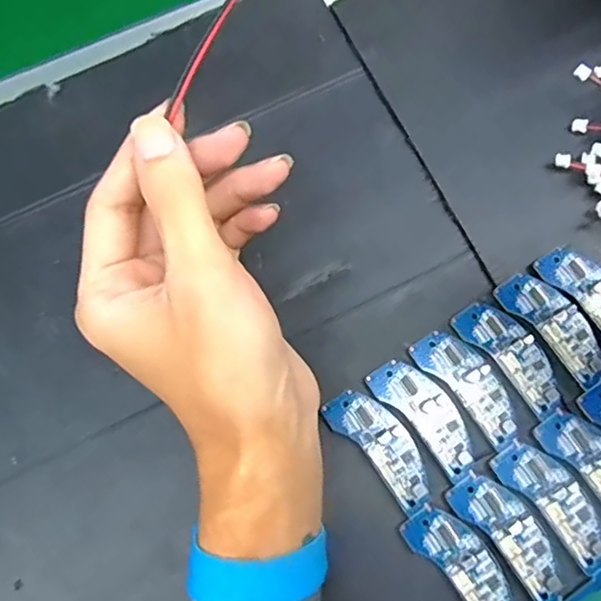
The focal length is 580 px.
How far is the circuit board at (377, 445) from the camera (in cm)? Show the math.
Edge pixels: (337, 396), (429, 500)
Actual size ≈ 6.6 cm
Size in pixels = √((429 − 337)² + (500 − 396)²) = 139 px
Distance = focal length × actual size ÷ size in pixels = 580 × 6.6 ÷ 139 = 27.5 cm
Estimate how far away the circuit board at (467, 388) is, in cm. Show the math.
Edge pixels: (424, 337), (517, 437)
Actual size ≈ 6.7 cm
Size in pixels = √((517 − 424)² + (437 − 337)²) = 137 px
Distance = focal length × actual size ÷ size in pixels = 580 × 6.7 ÷ 137 = 28.4 cm
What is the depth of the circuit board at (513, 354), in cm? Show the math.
Edge pixels: (467, 307), (562, 407)
Actual size ≈ 6.8 cm
Size in pixels = √((562 − 467)² + (407 − 307)²) = 138 px
Distance = focal length × actual size ÷ size in pixels = 580 × 6.8 ÷ 138 = 28.6 cm
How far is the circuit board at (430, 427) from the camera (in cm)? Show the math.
Edge pixels: (378, 368), (472, 473)
Actual size ≈ 6.8 cm
Size in pixels = √((472 − 378)² + (473 − 368)²) = 141 px
Distance = focal length × actual size ÷ size in pixels = 580 × 6.8 ÷ 141 = 28.0 cm
